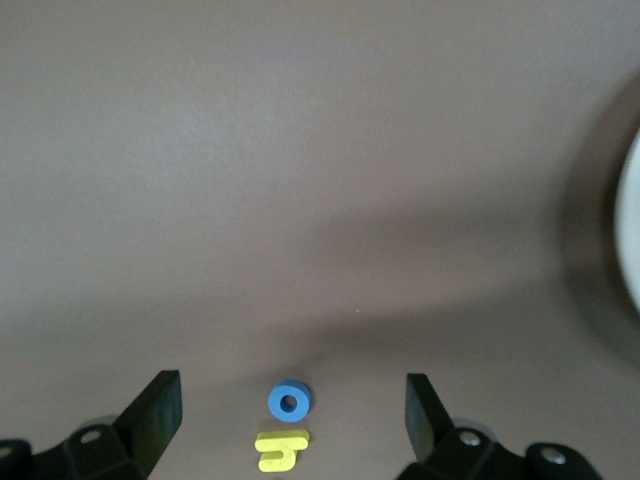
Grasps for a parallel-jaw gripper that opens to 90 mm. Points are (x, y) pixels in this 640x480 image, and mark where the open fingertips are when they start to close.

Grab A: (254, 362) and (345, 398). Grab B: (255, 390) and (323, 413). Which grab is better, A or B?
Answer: B

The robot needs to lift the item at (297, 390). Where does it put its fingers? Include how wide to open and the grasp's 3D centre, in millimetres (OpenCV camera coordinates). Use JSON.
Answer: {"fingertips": [[254, 387], [326, 411]], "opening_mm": 47, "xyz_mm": [-20, 97, 238]}

